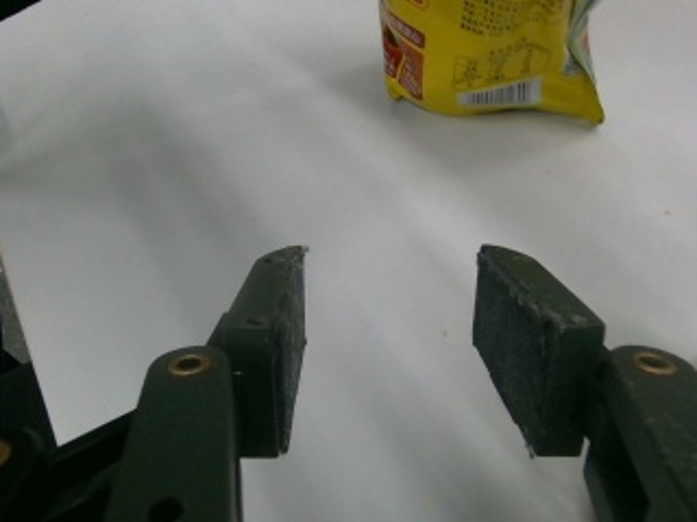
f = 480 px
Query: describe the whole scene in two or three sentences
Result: Two dark gripper jaws reach in from the bottom of the frame, open with nothing between them. Beyond them is a mostly bare white surface with soft shadows. A yellow packet with a barcode and printed graphics sits at the top, right of center, and is partly cut off by the frame.
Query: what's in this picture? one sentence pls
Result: An open black gripper over a white surface, with a yellow printed packet near the top edge of the view.
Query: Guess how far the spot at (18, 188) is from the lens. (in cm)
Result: 25.4 cm
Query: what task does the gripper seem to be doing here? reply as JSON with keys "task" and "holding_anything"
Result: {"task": "possibly approaching the yellow packet to pick it up", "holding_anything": false}
